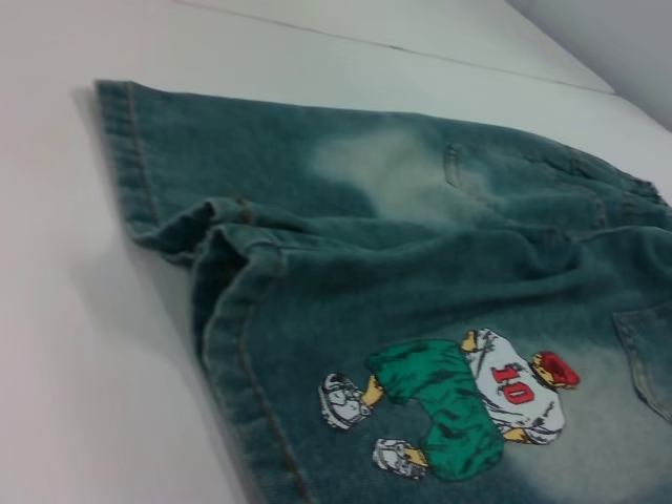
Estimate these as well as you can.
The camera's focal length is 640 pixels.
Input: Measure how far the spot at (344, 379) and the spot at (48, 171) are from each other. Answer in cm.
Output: 15.7 cm
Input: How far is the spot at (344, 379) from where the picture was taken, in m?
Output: 0.251 m
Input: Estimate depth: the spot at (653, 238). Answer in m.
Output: 0.458 m
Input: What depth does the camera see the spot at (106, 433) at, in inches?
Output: 8.0 in
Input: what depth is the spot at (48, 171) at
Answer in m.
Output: 0.281 m
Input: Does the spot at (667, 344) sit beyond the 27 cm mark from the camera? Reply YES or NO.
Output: YES
